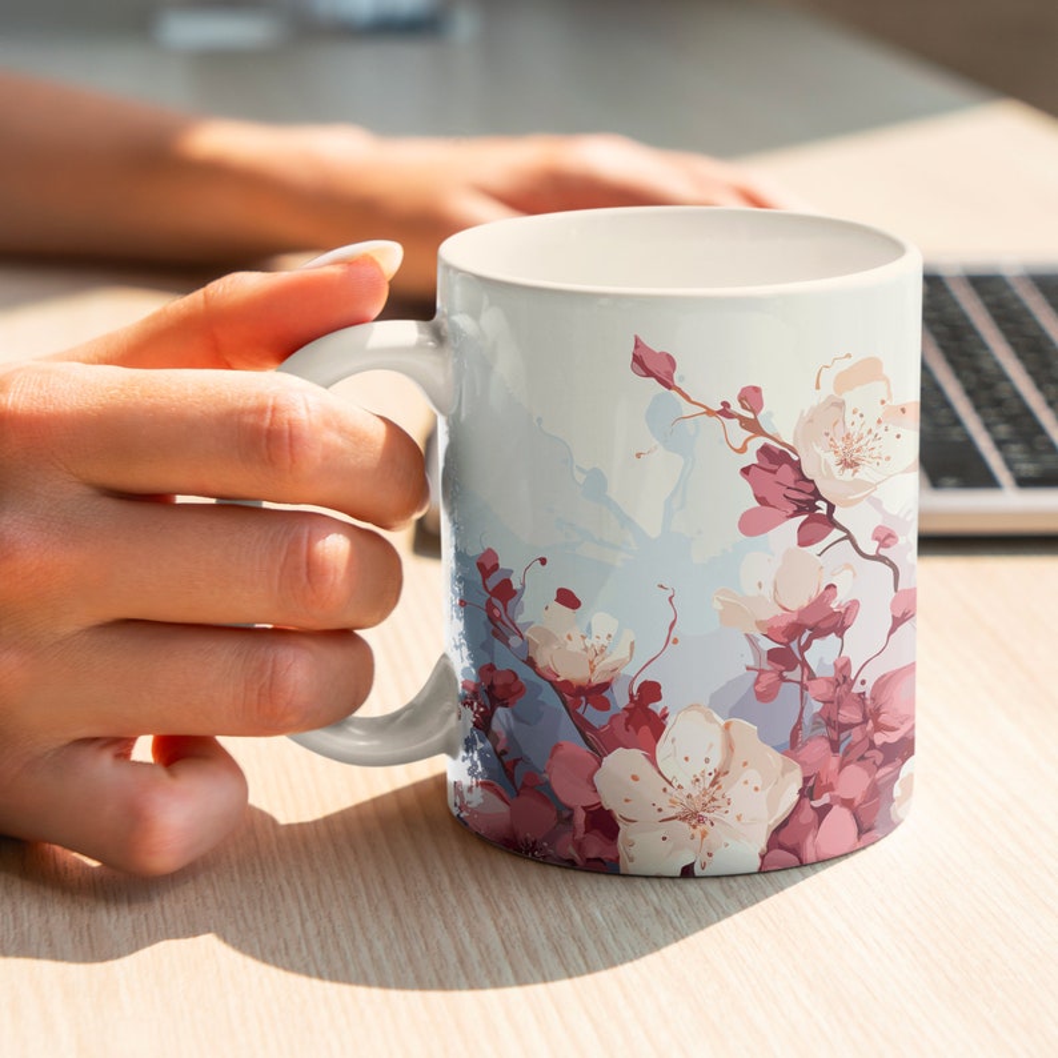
(1) If you measured the white ceramic mug @ (668, 533) with a tape, what would you get along its longest side? (in m) Answer in JSON.
Solution: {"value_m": 0.111}
(2) How far should the jaws open to grab the white ceramic mug @ (668, 533)? (in m) Answer in JSON.
Solution: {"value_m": 0.078}
(3) Along its longest axis, how long is the mug rim @ (485, 233)? (in m) Answer in JSON.
Solution: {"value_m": 0.082}
